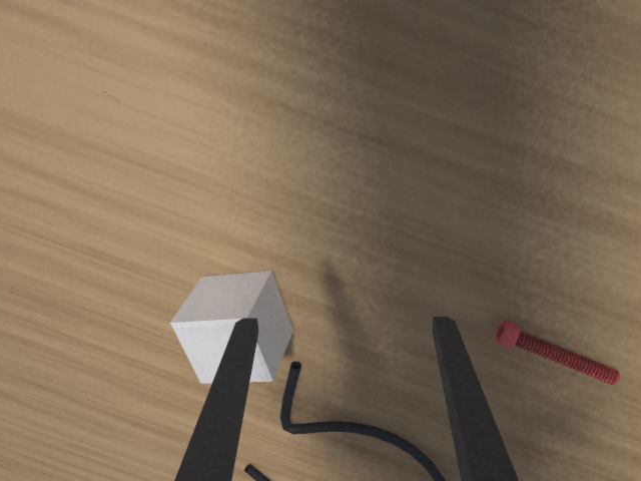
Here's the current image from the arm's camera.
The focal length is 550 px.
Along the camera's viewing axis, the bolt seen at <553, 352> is 188mm out.
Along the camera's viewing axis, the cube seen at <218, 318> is 186mm out.
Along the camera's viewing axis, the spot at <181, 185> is 194mm out.
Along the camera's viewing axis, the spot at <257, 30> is 158mm out.
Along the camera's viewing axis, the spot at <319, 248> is 195mm out.
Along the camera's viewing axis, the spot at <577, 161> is 157mm out.
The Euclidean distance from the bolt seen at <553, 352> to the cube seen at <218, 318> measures 117mm.
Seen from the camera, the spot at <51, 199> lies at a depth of 211mm.
